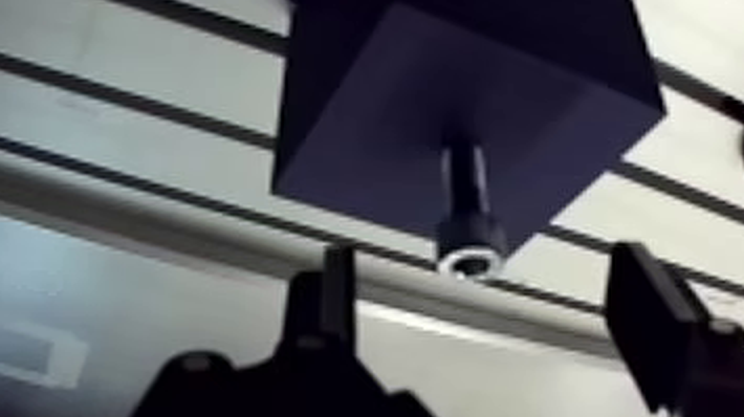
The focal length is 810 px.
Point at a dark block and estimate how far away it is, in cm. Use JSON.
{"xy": [468, 34], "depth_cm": 16.6}
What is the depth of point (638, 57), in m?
0.19
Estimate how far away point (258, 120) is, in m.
0.30
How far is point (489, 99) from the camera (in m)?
0.18
